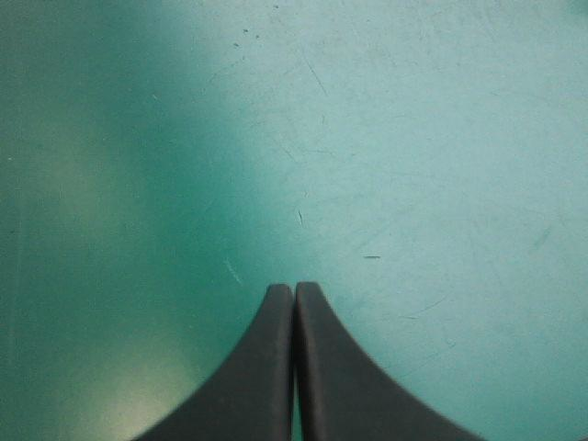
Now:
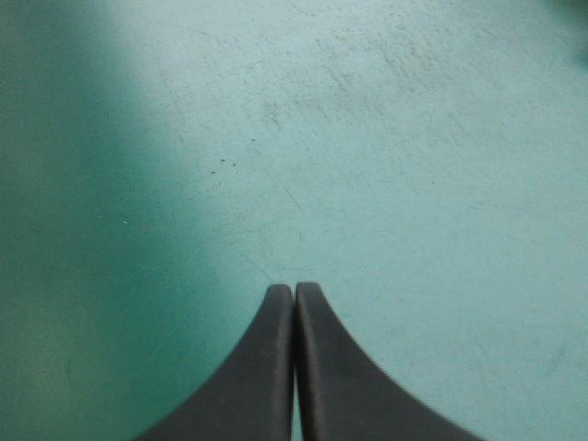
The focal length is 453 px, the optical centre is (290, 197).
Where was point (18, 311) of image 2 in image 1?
[72, 180]
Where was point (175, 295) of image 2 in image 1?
[209, 171]
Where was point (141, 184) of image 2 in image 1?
[166, 55]
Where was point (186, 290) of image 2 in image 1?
[218, 168]
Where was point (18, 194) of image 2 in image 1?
[46, 62]
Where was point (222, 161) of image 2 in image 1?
[245, 31]
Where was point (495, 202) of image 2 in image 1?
[517, 88]
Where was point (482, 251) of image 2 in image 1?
[494, 139]
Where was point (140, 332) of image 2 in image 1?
[182, 203]
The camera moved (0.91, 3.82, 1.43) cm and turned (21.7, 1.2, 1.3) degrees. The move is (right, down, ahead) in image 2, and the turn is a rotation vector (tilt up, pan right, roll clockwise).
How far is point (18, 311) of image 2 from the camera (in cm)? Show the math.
Match in image 1: (72, 180)
Lens distortion: small
With the camera's turn undone = (72, 180) rotated by (-21.7, -1.2, -1.3) degrees = (48, 364)
Parallax in y = 364 - 311 = 53 px
Pixels from centre = 364 - 197 = 167 px
Depth = (focal length * move down - pixels from centre * move ahead) / parallax = (453 * 3.82 - 167 * 1.43) / 53 = (1730.46 - 238.81) / 53 = 1491.65 / 53 = 28.1 cm
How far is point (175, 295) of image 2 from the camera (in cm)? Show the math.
Match in image 1: (209, 171)
Lens distortion: small
With the camera's turn undone = (209, 171) rotated by (-21.7, -1.2, -1.3) degrees = (196, 350)
Parallax in y = 350 - 295 = 55 px
Pixels from centre = 350 - 197 = 153 px
Depth = (focal length * move down - pixels from centre * move ahead) / parallax = (453 * 3.82 - 153 * 1.43) / 55 = (1730.46 - 218.79) / 55 = 1511.67 / 55 = 27.5 cm
